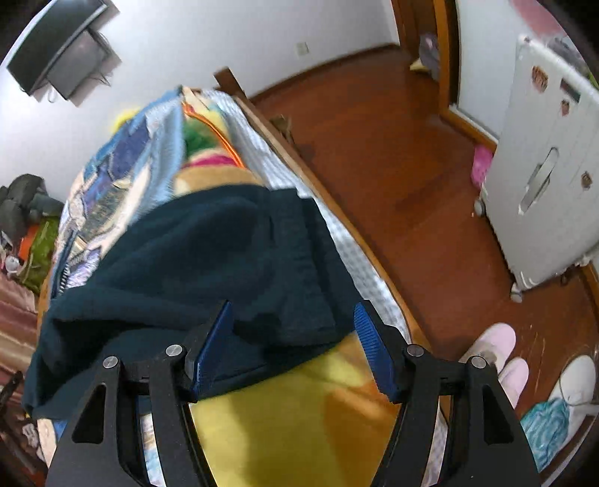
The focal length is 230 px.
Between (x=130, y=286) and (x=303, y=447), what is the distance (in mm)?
181

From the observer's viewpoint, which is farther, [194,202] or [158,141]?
[158,141]

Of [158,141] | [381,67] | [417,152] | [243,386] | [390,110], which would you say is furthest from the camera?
[381,67]

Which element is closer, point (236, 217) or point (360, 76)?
point (236, 217)

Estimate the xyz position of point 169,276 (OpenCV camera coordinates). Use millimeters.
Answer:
(-102, 23, 172)

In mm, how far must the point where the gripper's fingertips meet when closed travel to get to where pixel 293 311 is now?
19

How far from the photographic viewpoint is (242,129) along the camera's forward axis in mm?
479

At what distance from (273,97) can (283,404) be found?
5.692 feet

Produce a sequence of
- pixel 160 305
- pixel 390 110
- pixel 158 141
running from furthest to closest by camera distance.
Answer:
pixel 390 110, pixel 158 141, pixel 160 305

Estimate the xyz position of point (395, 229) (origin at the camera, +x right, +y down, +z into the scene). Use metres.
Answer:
(0.358, -0.066, 0.754)

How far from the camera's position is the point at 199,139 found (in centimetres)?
32.8

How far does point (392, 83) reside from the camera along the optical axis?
1130 mm

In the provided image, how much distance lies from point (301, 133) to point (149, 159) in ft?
2.94

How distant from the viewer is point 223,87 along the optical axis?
738 millimetres

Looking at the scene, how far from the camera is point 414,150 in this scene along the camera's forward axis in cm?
86.6

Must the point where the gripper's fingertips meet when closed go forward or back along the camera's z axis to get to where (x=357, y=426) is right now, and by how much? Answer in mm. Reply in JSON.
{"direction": "back", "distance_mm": 25}

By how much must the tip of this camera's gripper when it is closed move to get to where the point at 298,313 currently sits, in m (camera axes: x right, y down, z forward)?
(0.003, 0.006, 0.016)

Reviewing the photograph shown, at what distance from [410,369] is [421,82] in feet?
5.66

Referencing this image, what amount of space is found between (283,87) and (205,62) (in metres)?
0.61

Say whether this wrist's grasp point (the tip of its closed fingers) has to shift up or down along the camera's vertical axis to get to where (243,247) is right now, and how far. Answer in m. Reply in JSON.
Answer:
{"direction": "up", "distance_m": 0.037}

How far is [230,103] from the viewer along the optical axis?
0.59 metres

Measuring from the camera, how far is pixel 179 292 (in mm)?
168

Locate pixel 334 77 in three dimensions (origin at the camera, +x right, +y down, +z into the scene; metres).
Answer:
(0.299, -1.227, 1.320)

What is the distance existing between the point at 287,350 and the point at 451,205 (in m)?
0.86

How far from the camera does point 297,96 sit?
4.333 feet

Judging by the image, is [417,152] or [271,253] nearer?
[271,253]

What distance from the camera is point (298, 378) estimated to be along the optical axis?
13.1 cm
